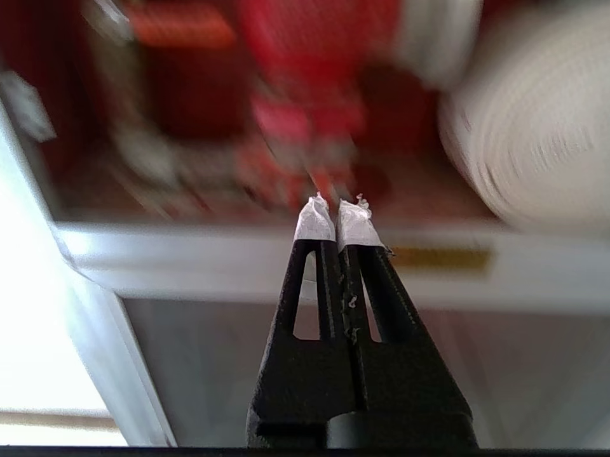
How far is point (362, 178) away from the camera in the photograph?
41.6 centimetres

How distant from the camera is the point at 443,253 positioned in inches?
12.75

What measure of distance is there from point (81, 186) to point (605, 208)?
1.520 ft

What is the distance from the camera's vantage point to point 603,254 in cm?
31.7

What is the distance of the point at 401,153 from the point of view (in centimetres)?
44.8

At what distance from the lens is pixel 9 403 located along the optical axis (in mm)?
944

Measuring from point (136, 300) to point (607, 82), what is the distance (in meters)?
0.411

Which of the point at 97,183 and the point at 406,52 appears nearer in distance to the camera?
the point at 406,52

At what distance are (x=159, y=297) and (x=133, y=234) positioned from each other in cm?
7.4

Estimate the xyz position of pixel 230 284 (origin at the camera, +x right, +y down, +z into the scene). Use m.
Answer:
(-0.065, 0.049, 0.354)

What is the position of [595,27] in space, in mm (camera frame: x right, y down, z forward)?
(185, -128, 261)

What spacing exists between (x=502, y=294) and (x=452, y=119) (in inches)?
6.12

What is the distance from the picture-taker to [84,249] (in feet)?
1.104

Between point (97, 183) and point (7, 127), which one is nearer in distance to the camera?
point (7, 127)

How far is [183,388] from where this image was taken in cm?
46.9

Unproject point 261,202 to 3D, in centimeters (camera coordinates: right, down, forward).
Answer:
(-4.0, -2.3, 36.6)

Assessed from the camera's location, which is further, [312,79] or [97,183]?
[97,183]

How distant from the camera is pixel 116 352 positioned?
16.82 inches

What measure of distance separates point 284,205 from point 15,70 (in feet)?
0.710

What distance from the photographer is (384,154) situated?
1.475 feet

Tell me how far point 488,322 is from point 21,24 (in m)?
0.445
